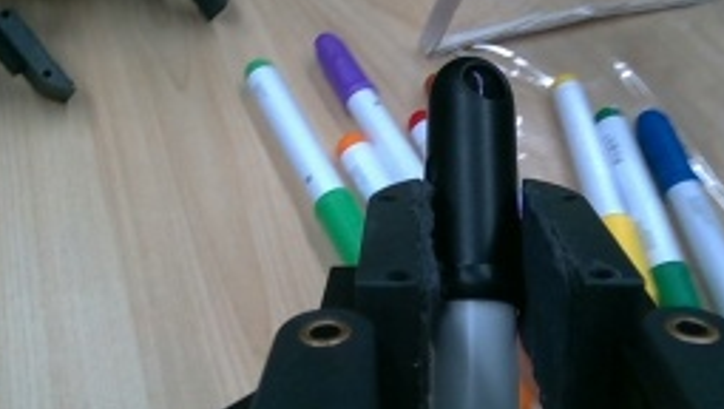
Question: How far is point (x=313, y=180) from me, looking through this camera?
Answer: Looks like 24.9 cm.

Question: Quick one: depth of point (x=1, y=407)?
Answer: Point (x=1, y=407) sits about 20.6 cm away.

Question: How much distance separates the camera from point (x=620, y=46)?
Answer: Maybe 33.0 cm.

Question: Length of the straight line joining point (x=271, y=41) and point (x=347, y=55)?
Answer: About 5.0 cm.

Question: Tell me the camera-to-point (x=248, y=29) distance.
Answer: The camera is 32.6 cm from point (x=248, y=29).

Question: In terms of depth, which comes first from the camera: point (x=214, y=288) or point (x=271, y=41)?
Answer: Point (x=214, y=288).

